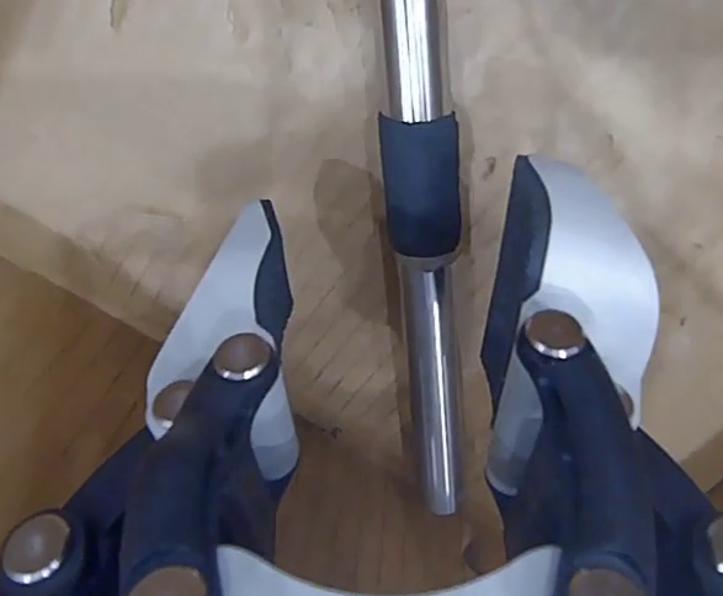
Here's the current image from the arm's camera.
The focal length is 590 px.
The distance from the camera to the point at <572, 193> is 98 mm.
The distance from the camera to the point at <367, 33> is 129 mm.
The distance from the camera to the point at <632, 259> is 90 mm.
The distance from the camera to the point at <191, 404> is 88 mm.
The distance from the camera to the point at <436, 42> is 120 mm.
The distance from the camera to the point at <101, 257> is 172 mm.
